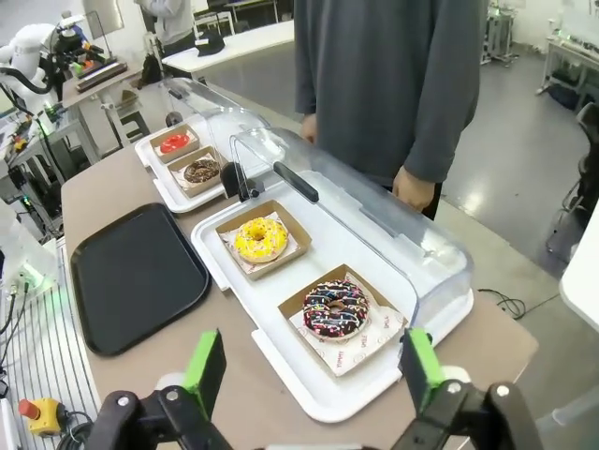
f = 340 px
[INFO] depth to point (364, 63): 54.8 centimetres
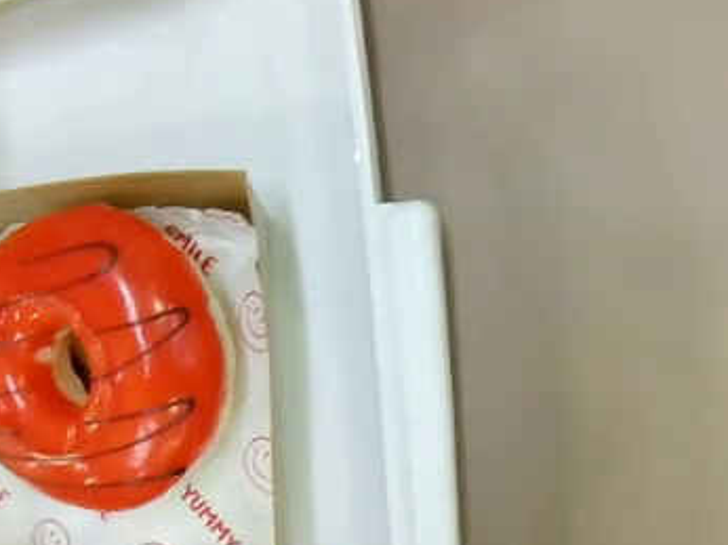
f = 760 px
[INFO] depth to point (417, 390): 19.4 centimetres
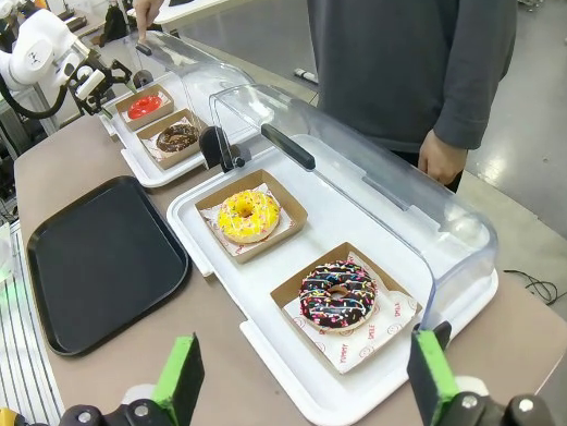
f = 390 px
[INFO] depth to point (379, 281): 47.9 centimetres
